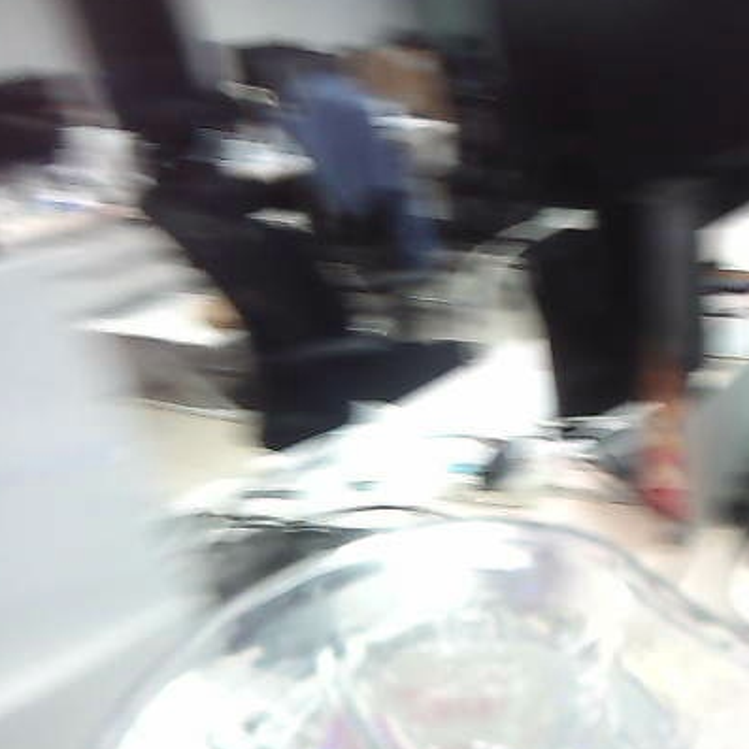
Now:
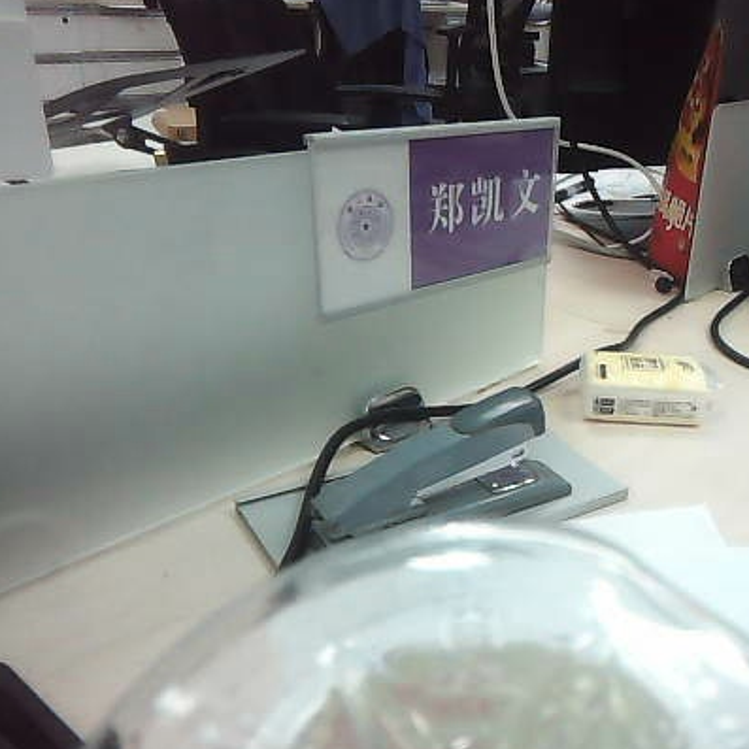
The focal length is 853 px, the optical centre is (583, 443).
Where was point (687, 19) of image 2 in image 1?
[646, 310]
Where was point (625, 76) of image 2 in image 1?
[606, 362]
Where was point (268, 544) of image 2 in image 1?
out of view
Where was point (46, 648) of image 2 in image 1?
out of view
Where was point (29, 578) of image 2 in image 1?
out of view
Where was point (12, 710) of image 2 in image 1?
out of view
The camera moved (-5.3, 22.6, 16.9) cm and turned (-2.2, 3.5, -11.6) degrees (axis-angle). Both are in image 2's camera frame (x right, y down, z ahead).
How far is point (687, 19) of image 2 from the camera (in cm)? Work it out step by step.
Match in image 1: (646, 310)
Lens distortion: small
With the camera's turn undone = (646, 310) rotated by (2.2, -3.5, 11.6) degrees = (623, 287)
Parallax in y = 287 − 19 = 268 px
Pixels from centre = 287 − 443 = -156 px
Depth = (focal length × move down − pixels from centre × move ahead) / parallax = (853 × 22.6 − (-156) × 16.9) / 268 = (19277.8 − (-2636.4)) / 268 = 21914.2 / 268 = 81.8 cm
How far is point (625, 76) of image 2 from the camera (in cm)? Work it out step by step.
Match in image 1: (606, 362)
Lens distortion: small
With the camera's turn undone = (606, 362) rotated by (2.2, -3.5, 11.6) degrees = (573, 330)
Parallax in y = 330 − 76 = 254 px
Pixels from centre = 330 − 443 = -113 px
Depth = (focal length × move down − pixels from centre × move ahead) / parallax = (853 × 22.6 − (-113) × 16.9) / 254 = (19277.8 − (-1909.7)) / 254 = 21187.5 / 254 = 83.4 cm
